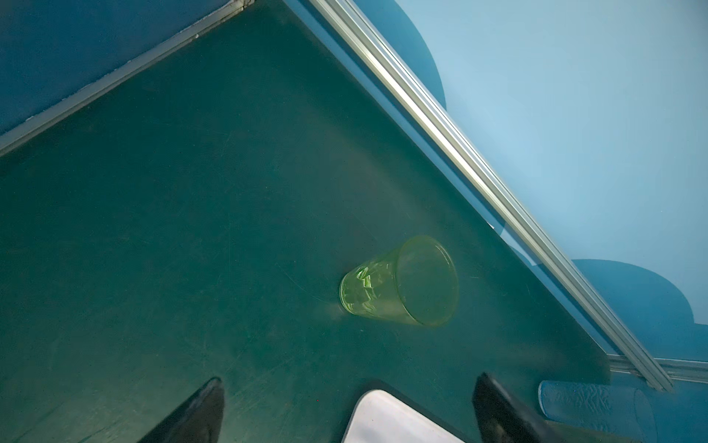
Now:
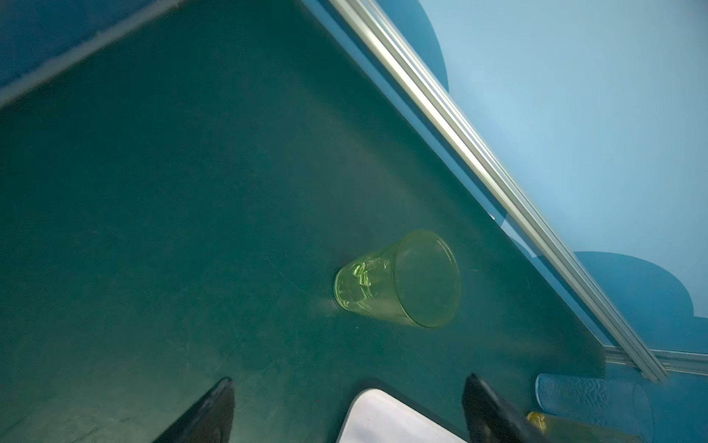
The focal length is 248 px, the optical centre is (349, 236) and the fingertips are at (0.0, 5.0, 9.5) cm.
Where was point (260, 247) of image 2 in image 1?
[270, 253]
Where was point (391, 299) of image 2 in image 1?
[394, 299]
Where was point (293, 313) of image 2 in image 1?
[301, 315]
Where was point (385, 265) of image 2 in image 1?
[387, 267]
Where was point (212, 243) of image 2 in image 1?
[227, 248]
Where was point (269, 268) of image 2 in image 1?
[279, 273]
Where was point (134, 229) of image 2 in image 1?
[157, 235]
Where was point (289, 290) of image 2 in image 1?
[297, 293]
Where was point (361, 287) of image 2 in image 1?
[365, 289]
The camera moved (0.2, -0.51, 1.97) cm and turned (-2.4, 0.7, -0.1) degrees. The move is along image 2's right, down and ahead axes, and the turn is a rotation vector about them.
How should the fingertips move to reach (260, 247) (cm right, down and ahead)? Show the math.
In image 1: (270, 253)
Lens distortion: small
With the camera's turn undone = (270, 253) rotated by (2.4, -0.7, 0.1) degrees = (267, 242)
Shift in x = 267 − 260 = 7 px, too small to triangulate
Estimated depth ≈ 28.6 cm
Right of the camera ≈ -10.3 cm
Down from the camera ≈ 1.1 cm
Offset = (right, down, depth) − fingertips = (-10.3, 1.1, 28.6) − (0.0, 5.0, 9.5) = (-10.3, -3.9, 19.1) cm
Between the fingers? no
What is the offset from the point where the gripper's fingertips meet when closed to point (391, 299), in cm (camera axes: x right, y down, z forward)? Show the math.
In image 1: (394, 299)
Lens distortion: small
With the camera's turn undone = (394, 299) rotated by (2.4, -0.7, 0.1) degrees = (390, 288)
Shift in y = 288 − 299 = -11 px
Pixels from centre = 288 − 236 = 52 px
Depth = (focal length × move down − pixels from centre × move ahead) / shift = (248 × (-0.51) − 52 × 1.97) / (-11) = (-126.48 − 102.44) / (-11) = -228.92 / (-11) = 20.8 cm
Right of the camera ≈ 3.5 cm
Down from the camera ≈ 4.9 cm
Offset = (right, down, depth) − fingertips = (3.5, 4.9, 20.8) − (0.0, 5.0, 9.5) = (3.5, -0.1, 11.3) cm
Between the fingers? no
